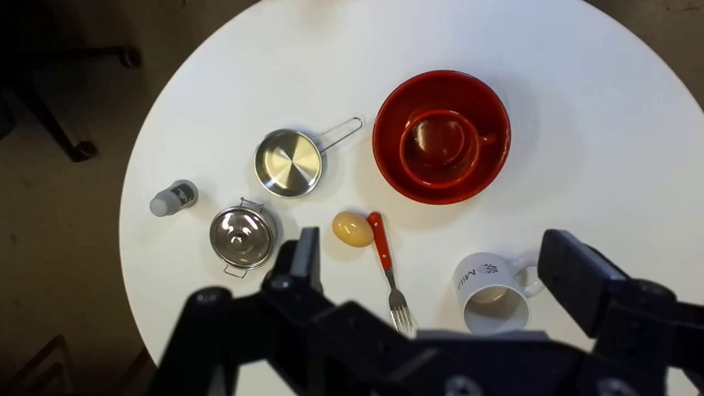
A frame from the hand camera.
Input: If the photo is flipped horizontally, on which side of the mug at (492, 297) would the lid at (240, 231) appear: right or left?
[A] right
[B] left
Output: A
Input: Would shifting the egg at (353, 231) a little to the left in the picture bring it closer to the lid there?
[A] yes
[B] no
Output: A
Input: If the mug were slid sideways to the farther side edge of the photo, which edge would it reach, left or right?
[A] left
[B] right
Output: A
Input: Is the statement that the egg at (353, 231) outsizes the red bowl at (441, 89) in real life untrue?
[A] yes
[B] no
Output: A
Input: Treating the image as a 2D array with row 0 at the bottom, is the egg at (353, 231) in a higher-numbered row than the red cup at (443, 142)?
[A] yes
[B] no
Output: B
